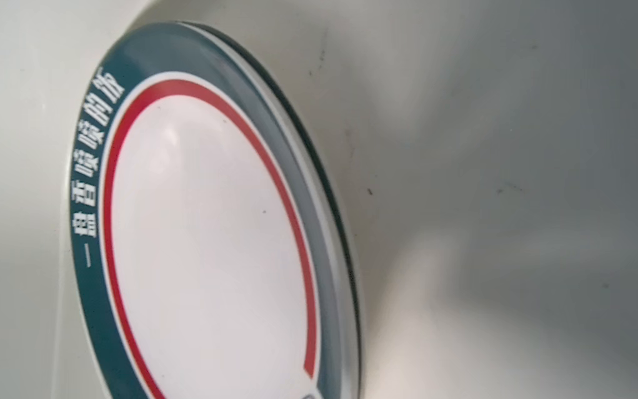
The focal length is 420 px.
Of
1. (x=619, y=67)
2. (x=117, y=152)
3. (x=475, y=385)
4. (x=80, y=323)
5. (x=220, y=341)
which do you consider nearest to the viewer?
(x=619, y=67)

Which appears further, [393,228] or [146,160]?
[146,160]

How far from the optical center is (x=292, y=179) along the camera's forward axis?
10.3 centimetres

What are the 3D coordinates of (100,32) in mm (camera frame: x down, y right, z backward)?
(-63, -87, -172)

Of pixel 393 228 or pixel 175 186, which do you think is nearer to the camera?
pixel 393 228

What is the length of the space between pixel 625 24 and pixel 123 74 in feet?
0.50

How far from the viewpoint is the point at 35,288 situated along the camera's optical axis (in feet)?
0.75

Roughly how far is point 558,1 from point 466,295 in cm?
6.5

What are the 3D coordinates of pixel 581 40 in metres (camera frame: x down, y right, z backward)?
(-0.030, 0.053, -0.084)

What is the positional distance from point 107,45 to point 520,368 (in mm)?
185

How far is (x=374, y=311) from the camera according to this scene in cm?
12.6

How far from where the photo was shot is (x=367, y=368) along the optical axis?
0.424ft

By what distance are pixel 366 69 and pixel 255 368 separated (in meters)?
0.10

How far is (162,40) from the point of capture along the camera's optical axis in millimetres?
134

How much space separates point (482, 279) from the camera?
103 mm

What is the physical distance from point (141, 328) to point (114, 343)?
17mm

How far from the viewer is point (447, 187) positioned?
0.348 feet

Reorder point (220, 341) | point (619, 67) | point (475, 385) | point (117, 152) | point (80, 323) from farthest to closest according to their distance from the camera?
1. point (80, 323)
2. point (117, 152)
3. point (220, 341)
4. point (475, 385)
5. point (619, 67)

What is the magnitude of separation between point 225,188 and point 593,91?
105mm

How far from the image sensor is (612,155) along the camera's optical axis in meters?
0.08

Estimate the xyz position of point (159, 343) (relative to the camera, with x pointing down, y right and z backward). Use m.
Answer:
(0.058, -0.068, -0.184)

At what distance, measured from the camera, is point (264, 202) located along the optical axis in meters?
0.13

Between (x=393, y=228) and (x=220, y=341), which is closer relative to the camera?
(x=393, y=228)
